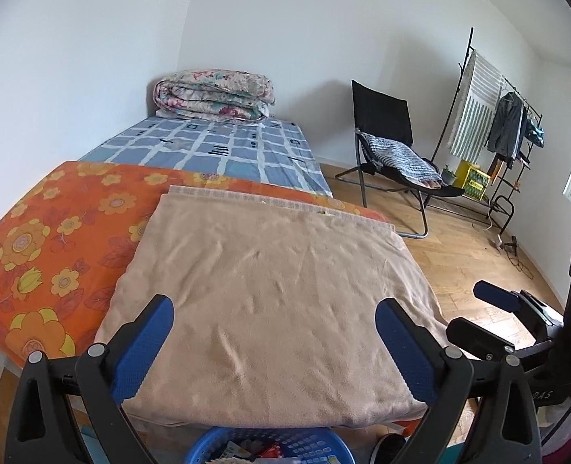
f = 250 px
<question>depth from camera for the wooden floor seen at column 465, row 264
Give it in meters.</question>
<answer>Around 1.351m.</answer>
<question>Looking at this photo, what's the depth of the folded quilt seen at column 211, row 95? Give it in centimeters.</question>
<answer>Maybe 127.0cm.</answer>
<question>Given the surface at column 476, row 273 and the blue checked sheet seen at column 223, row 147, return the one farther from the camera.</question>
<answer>Looks like the surface at column 476, row 273.</answer>
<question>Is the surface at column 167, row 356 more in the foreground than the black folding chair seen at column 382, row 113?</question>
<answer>yes</answer>
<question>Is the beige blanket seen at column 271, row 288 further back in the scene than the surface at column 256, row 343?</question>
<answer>yes</answer>
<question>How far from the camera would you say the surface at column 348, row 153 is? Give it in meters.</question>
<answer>About 2.050m.</answer>
